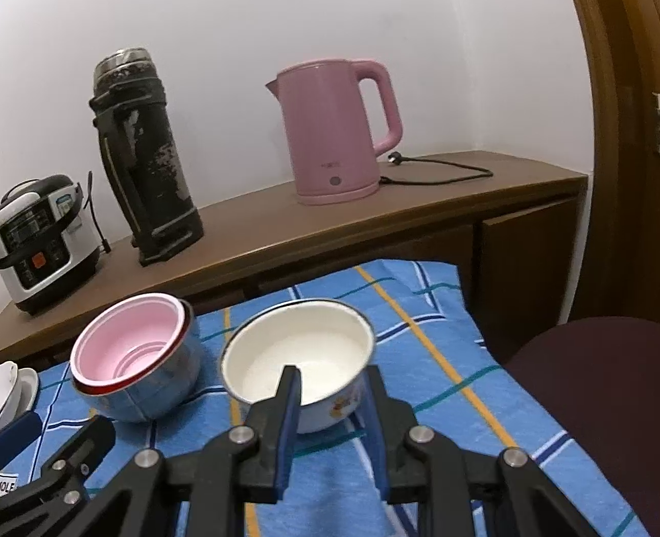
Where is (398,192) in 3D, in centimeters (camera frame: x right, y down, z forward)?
(10.8, -12.2, 47.9)

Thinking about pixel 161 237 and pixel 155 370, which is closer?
pixel 155 370

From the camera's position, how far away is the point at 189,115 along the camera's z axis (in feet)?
1.979

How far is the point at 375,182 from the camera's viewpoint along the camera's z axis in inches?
19.66

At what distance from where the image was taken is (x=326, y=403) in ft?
0.526

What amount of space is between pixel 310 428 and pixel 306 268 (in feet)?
0.787

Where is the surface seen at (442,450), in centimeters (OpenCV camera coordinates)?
(3.0, 4.6, 6.8)

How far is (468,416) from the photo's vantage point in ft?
0.572

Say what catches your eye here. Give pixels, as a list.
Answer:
- dark red chair seat [631,407]

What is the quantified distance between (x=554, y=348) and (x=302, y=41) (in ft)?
2.594

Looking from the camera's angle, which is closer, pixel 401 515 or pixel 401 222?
pixel 401 515

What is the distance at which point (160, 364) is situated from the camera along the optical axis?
183 millimetres

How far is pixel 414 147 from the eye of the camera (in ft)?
2.568

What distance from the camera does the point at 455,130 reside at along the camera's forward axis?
79.4 cm

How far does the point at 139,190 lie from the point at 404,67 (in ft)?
2.274

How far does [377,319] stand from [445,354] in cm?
7.4

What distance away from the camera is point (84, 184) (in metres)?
0.568
